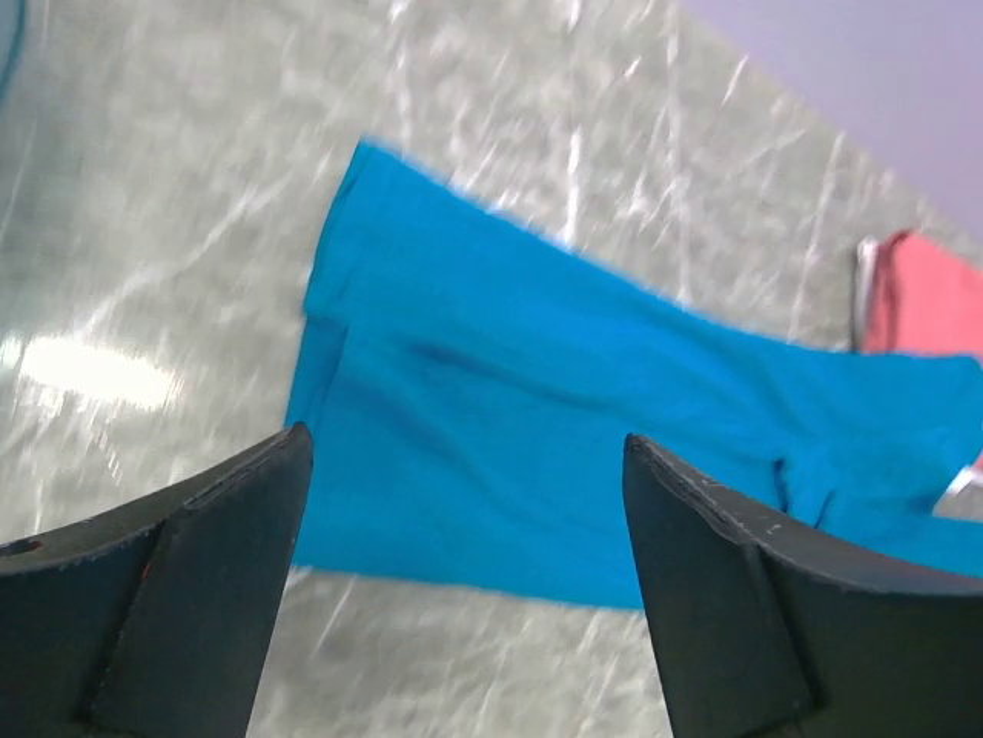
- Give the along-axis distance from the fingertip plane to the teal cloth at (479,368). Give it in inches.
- About 5.7 inches.
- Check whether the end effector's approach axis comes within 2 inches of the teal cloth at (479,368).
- no
